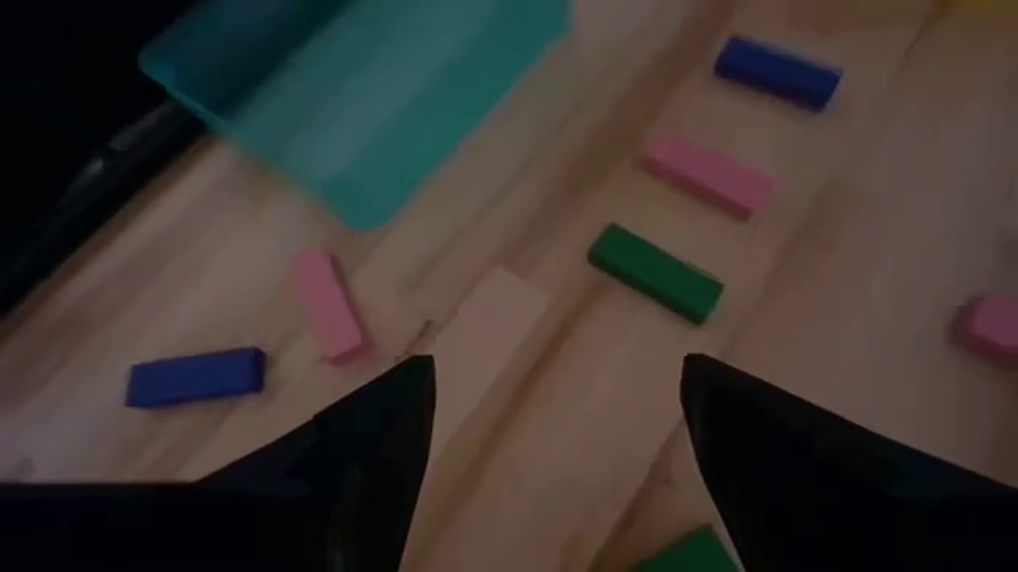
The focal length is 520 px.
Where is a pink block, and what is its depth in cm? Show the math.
Location: (726, 183)
Endpoints: (651, 146), (765, 203)
Apparent size = √((765 - 651)² + (203 - 146)²) = 127 px
Actual size ≈ 7.8 cm
Depth = focal length × actual size / apparent size = 520 × 7.8 / 127 = 31.9 cm
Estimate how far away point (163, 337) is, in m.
0.311
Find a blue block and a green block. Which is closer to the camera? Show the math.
Blue block: at (754, 64), depth ≈ 33.6 cm
Green block: at (624, 255), depth ≈ 29.0 cm
Comparison: 29.0 < 33.6
Closer: green block
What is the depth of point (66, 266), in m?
0.339
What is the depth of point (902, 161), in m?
0.312
